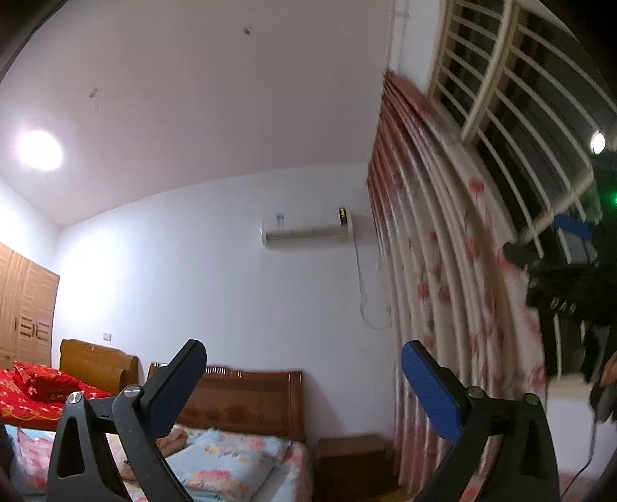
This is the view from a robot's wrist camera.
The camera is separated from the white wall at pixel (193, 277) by 2.17 metres.
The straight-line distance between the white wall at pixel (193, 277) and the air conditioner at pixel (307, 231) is 1.20 metres.
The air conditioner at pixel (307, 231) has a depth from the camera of 2.12 metres.
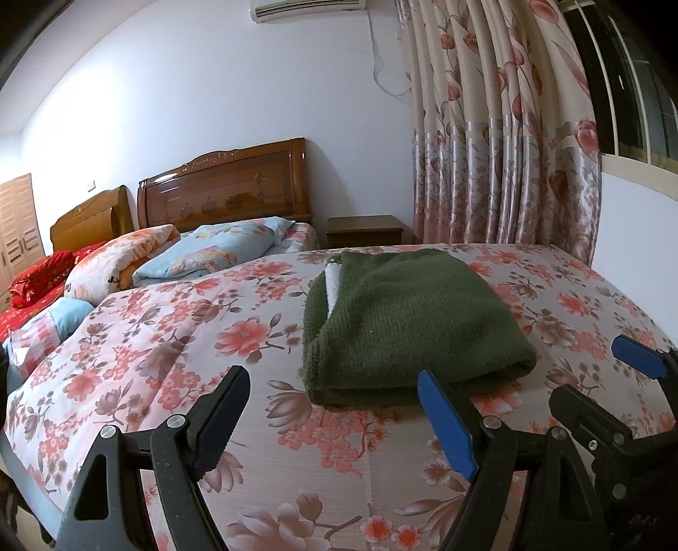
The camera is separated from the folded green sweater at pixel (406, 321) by 0.21 metres.
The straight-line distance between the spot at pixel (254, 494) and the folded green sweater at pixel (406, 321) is 0.19 metres.
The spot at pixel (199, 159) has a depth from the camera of 1.57 metres.
